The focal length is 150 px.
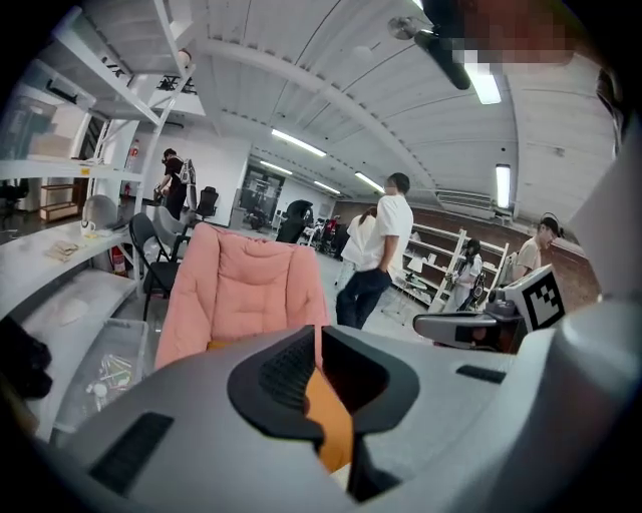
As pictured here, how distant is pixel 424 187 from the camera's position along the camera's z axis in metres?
3.276

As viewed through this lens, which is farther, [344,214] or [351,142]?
[344,214]

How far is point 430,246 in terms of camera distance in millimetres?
3412

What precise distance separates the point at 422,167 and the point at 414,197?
5.687 ft

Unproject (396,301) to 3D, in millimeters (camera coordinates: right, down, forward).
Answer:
(1723, 1061, 3053)

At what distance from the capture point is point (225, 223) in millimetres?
4170

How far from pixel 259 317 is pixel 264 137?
454.6 cm

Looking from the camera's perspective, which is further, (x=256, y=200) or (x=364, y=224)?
(x=256, y=200)

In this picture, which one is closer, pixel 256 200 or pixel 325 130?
pixel 325 130

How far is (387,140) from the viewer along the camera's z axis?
6.820 feet

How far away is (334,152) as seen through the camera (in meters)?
3.491

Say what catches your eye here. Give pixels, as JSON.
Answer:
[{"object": "cushion", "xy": [331, 420]}]

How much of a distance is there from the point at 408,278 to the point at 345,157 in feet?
10.908

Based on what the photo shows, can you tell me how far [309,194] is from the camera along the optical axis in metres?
5.159

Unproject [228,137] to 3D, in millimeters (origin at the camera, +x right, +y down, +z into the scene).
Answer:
(-2523, -3230, 3231)

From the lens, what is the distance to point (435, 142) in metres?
1.751

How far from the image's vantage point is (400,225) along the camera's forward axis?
3.100 ft

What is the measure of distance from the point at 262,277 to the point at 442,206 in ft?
15.585
